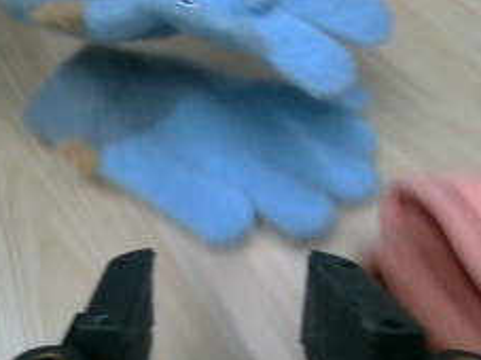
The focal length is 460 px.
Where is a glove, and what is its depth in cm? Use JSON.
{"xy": [225, 149], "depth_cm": 17.6}
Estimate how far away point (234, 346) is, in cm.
13.8
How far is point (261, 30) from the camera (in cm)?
13.9
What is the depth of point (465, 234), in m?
0.10
